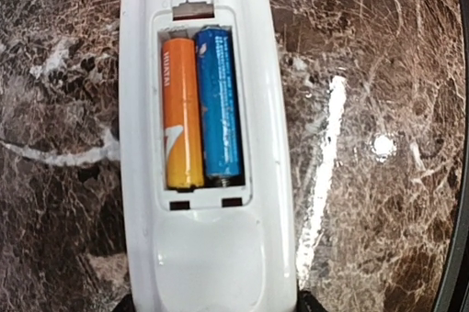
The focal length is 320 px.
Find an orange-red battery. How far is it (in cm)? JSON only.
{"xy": [185, 173], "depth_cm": 8.3}
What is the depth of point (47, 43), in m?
0.11
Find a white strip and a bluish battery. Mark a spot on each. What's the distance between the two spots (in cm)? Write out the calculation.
White strip: at (309, 233), depth ≈ 9.9 cm
Bluish battery: at (217, 93), depth ≈ 8.5 cm
Offset in the image plane ≈ 5.4 cm
Depth offset = 9.9 − 8.5 = 1.4 cm
Straight-line distance = √(offset in the image plane² + depth offset²) = √(5.4² + 1.4²) = 5.6 cm
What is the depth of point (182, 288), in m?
0.08
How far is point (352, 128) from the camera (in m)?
0.10
